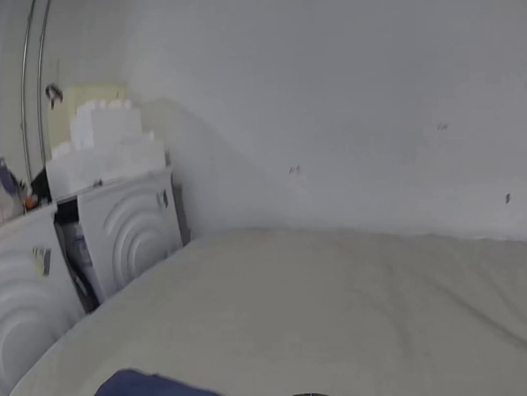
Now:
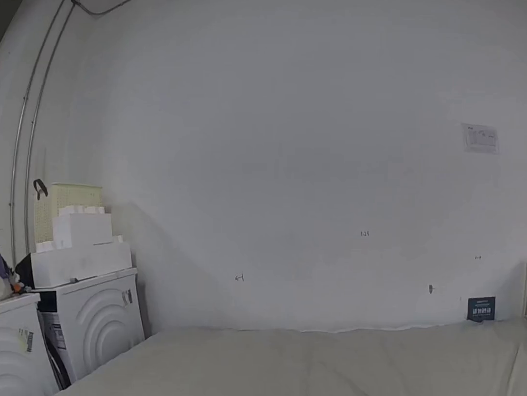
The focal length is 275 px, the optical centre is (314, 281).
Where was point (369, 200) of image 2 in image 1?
[448, 92]
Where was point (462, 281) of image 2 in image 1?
out of view
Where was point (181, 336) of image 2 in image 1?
[227, 238]
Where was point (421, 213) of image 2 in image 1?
[503, 115]
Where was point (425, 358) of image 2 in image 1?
[514, 273]
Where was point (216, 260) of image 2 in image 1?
[266, 152]
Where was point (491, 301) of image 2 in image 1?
out of view
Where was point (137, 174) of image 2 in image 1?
[168, 68]
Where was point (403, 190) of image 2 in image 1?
[485, 87]
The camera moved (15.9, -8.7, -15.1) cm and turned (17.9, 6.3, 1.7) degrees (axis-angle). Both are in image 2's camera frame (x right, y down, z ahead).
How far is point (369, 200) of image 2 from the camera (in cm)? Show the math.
Match in image 1: (448, 92)
Lens distortion: too large to triangulate
Depth ≈ 129.4 cm
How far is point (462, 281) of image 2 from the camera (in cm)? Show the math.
Match in image 1: out of view, so can't triangulate
Depth ≈ 131.3 cm
